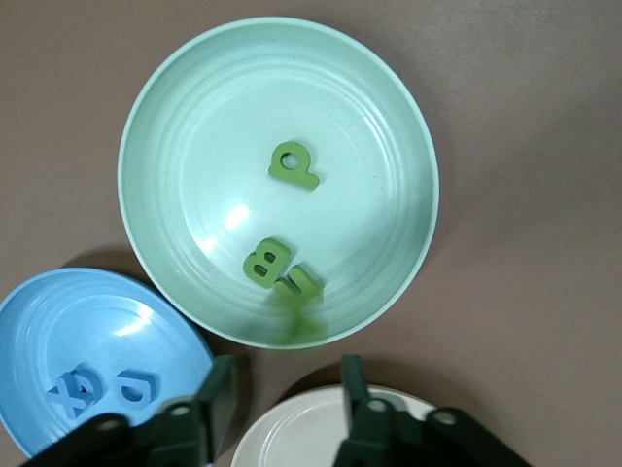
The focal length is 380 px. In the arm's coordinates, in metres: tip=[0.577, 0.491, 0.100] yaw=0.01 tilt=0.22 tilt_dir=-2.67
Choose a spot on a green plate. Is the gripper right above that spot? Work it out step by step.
Green plate: at (389, 126)
Where the gripper would land: (322, 294)
Gap right in the image ~ 0.041 m
Gap up in the image ~ 0.108 m
Image right, in the arm's axes = (cos(yaw), sin(yaw)) = (cos(0.01), sin(0.01)) = (1.000, 0.010)
Image up, in the arm's axes = (-sin(yaw), cos(yaw)) = (-0.010, 1.000)
Move = gap right * image right + gap up * image up = 0.041 * (1.000, 0.010) + 0.108 * (-0.010, 1.000) = (0.040, 0.108) m
Target = tip + move = (0.577, 0.491) + (0.040, 0.108) = (0.617, 0.599) m
Distance to move = sqrt(0.040**2 + 0.108**2) = 0.115 m
Lined up (within 0.02 m)? 0.115 >= 0.02, so no
